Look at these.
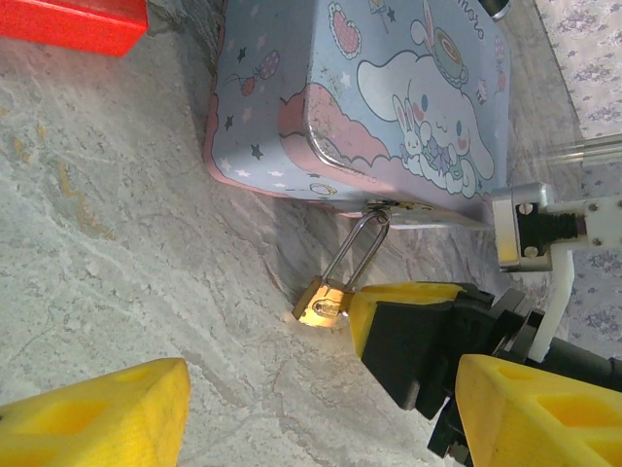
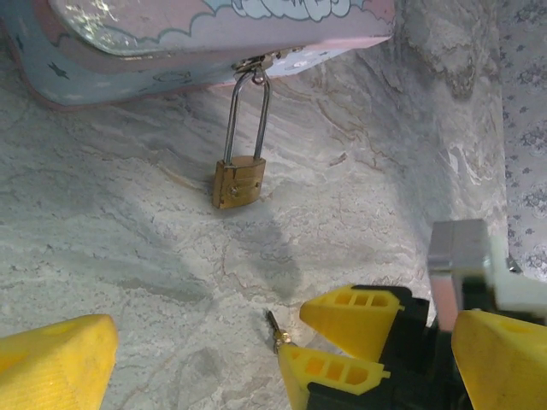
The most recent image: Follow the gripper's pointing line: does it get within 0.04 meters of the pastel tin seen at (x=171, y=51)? No
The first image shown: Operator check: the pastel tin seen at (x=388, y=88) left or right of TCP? Right
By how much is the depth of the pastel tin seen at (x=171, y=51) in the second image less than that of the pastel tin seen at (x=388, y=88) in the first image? 0.058 meters
